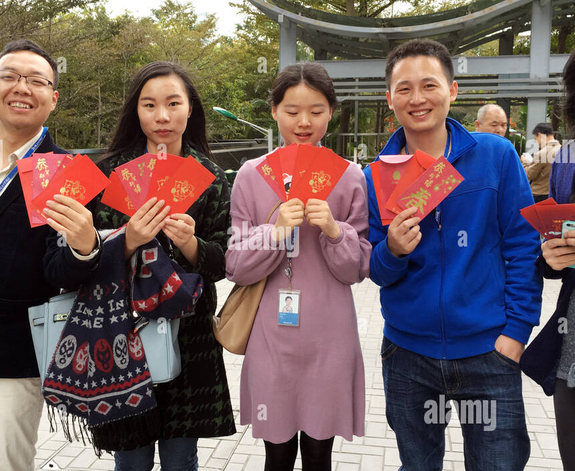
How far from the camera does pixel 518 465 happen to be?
7.20 feet

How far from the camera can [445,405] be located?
2.33 meters

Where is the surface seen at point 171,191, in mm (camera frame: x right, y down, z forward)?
(-390, -148, 2174)

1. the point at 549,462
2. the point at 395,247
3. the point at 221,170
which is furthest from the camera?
the point at 549,462

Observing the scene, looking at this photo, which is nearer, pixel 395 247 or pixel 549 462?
pixel 395 247

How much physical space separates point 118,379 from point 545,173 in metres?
6.50

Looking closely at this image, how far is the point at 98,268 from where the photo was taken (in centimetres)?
223

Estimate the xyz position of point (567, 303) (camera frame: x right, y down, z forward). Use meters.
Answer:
(0.97, 0.24, 2.27)

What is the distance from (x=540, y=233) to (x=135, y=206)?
1.36 m

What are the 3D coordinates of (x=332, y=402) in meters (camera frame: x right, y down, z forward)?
(0.17, 0.62, 2.39)

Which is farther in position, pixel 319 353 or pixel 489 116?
pixel 489 116

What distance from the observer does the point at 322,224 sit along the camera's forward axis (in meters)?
2.24

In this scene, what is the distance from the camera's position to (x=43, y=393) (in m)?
2.16

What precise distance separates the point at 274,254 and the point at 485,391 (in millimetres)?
874

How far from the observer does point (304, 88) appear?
2.43m

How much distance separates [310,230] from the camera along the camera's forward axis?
2455mm

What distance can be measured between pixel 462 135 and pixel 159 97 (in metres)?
1.11

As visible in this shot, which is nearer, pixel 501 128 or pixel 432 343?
pixel 432 343

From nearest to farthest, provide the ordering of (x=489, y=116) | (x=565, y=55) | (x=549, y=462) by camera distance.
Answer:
(x=549, y=462) < (x=489, y=116) < (x=565, y=55)

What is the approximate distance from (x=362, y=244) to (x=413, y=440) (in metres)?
0.73

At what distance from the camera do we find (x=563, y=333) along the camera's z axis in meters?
2.23

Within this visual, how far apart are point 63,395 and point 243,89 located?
2995 centimetres

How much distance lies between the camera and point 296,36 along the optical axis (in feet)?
55.3
